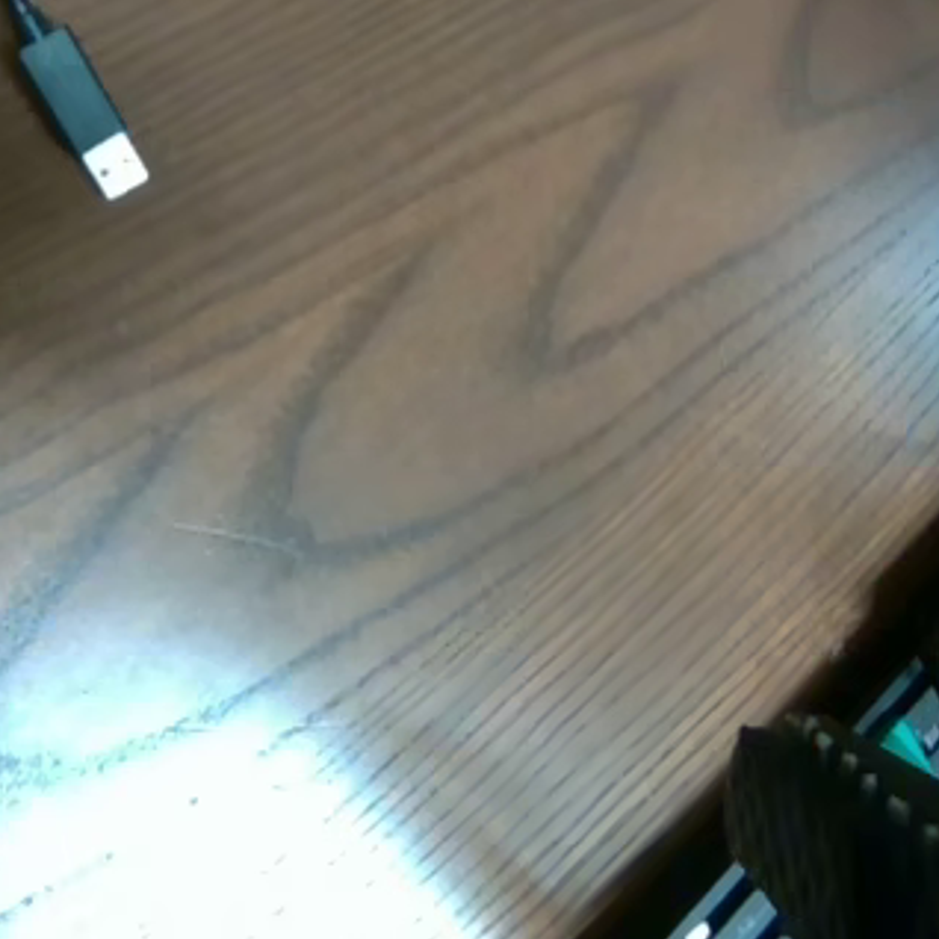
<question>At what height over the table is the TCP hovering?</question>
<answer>0.156 metres.</answer>
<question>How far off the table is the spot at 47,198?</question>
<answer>0.000 metres.</answer>
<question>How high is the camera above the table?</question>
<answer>0.244 metres.</answer>
